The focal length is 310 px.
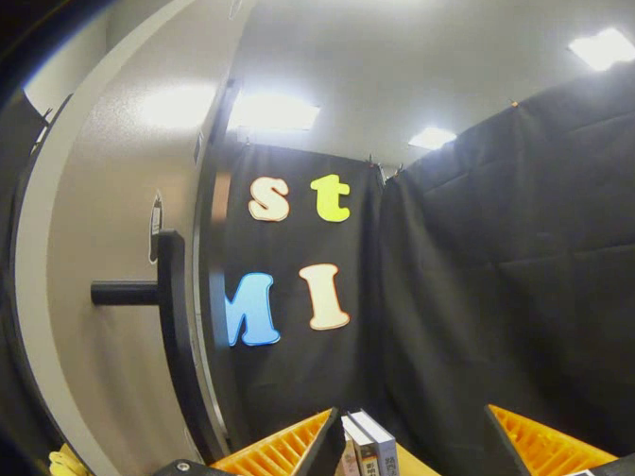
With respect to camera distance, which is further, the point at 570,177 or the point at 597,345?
the point at 570,177

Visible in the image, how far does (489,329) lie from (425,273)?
0.369 metres

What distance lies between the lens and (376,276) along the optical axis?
4.488 ft

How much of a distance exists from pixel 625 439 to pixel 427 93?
2.951 metres

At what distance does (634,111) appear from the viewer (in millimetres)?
378

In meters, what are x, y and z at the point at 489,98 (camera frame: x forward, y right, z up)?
(2.270, 1.404, 1.558)

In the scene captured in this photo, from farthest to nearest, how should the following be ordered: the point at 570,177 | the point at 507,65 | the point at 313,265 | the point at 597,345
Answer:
the point at 507,65 → the point at 313,265 → the point at 570,177 → the point at 597,345

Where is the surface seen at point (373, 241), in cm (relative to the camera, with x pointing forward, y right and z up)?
(147.2, 26.8, -1.7)

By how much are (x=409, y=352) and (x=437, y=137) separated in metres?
2.924

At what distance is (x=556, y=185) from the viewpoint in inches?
24.24

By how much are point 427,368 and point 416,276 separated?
16.11 inches

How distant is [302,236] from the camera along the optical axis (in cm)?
136.8

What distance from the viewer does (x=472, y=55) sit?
1764 millimetres

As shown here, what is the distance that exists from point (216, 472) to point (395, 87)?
2.889 m

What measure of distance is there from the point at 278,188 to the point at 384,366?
3.347ft

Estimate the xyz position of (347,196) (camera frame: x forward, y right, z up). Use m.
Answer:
(1.551, 0.141, 0.237)

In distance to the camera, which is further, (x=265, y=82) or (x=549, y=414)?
(x=265, y=82)

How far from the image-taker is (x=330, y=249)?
1.382 meters

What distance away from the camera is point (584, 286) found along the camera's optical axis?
1.622ft

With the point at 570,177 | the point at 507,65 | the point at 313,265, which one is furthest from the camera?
the point at 507,65

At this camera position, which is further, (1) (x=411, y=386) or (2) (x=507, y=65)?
(2) (x=507, y=65)

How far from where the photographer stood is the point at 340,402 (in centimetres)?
105.3

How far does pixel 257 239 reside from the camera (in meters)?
1.288
